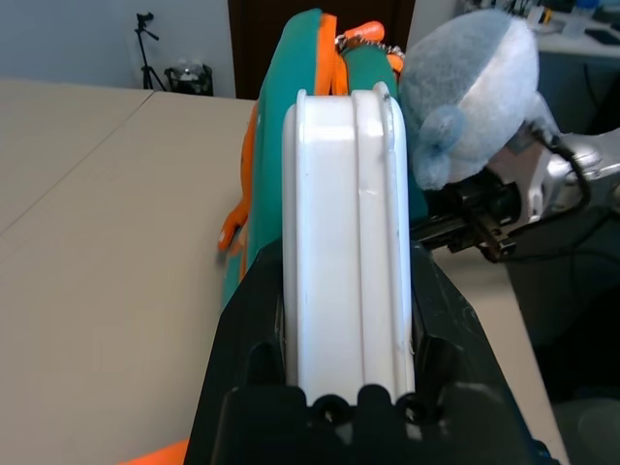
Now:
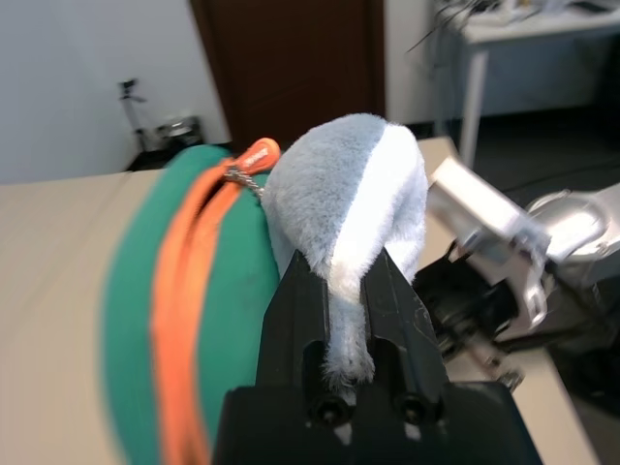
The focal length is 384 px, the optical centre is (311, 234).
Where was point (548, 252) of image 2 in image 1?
[554, 167]
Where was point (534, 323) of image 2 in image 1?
[531, 220]
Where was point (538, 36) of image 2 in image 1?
[553, 52]
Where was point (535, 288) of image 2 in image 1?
[537, 189]
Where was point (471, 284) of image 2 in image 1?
[491, 179]
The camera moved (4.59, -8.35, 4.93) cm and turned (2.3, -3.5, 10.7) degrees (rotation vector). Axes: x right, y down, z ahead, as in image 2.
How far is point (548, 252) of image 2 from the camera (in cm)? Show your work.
Same point in image 1: (554, 167)
Lens distortion: small
Corrected for the turn = (554, 167) rotated by (-2.3, 3.5, -10.7) degrees = (570, 133)
Shift in y = 133 - 252 = -119 px
Pixels from centre = 133 - 234 = -101 px
Depth = (focal length * move down - pixels from centre * move ahead) / shift = (384 * (-8.35) - (-101) * 4.93) / (-119) = (-3206.4 - (-497.93)) / (-119) = -2708.47 / (-119) = 22.8 cm
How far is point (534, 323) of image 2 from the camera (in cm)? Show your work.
Same point in image 1: (531, 220)
Lens distortion: small
Corrected for the turn = (531, 220) rotated by (-2.3, 3.5, -10.7) degrees = (557, 191)
Shift in y = 191 - 323 = -132 px
Pixels from centre = 191 - 234 = -43 px
Depth = (focal length * move down - pixels from centre * move ahead) / shift = (384 * (-8.35) - (-43) * 4.93) / (-132) = (-3206.4 - (-211.99)) / (-132) = -2994.41 / (-132) = 22.7 cm
